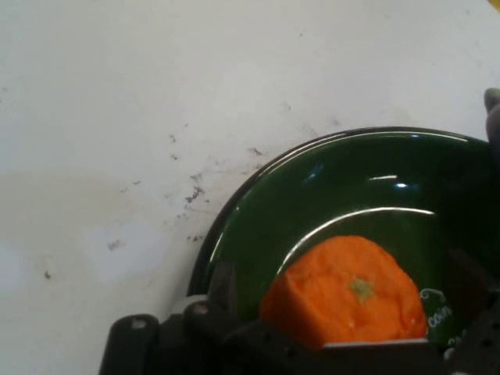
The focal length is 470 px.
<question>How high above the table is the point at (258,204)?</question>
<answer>About 0.019 m</answer>
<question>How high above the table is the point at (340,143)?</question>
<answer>About 0.031 m</answer>
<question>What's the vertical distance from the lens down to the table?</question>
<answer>About 0.199 m</answer>
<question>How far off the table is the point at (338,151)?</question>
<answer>About 0.028 m</answer>
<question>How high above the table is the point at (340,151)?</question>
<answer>About 0.028 m</answer>
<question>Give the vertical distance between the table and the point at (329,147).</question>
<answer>About 0.030 m</answer>
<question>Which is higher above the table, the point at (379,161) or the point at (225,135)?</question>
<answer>The point at (379,161)</answer>
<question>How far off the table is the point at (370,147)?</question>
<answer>About 0.029 m</answer>
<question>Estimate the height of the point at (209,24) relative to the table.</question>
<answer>About 0.000 m</answer>
